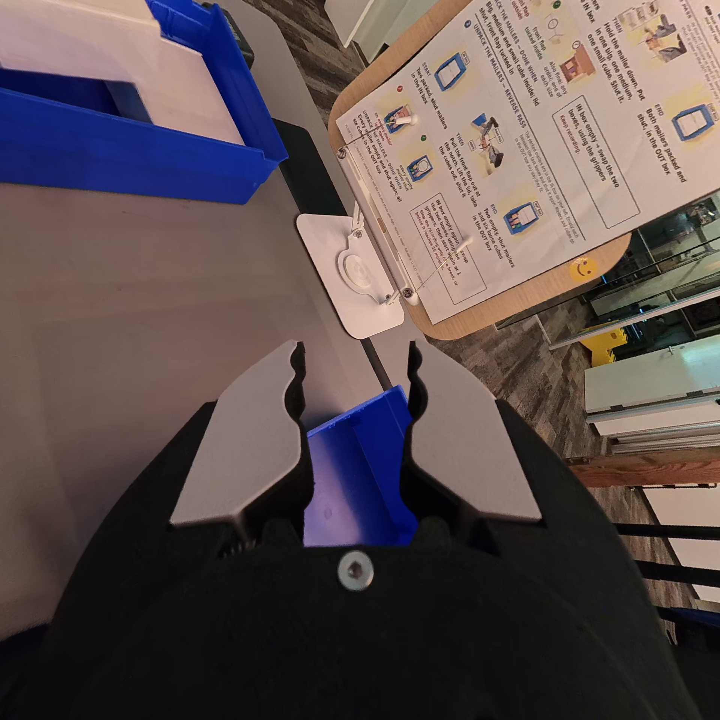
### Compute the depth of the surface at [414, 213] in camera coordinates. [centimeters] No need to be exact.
36

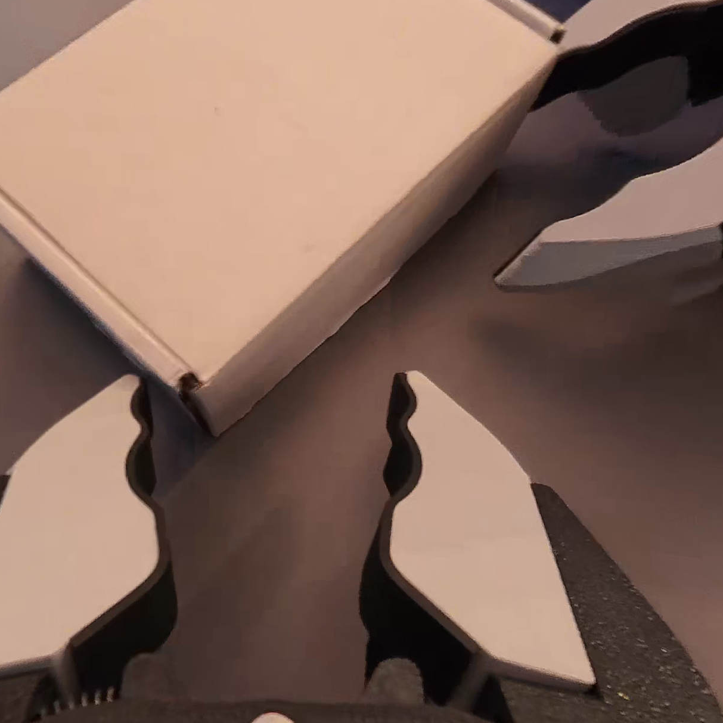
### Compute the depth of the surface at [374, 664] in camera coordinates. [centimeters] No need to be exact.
14

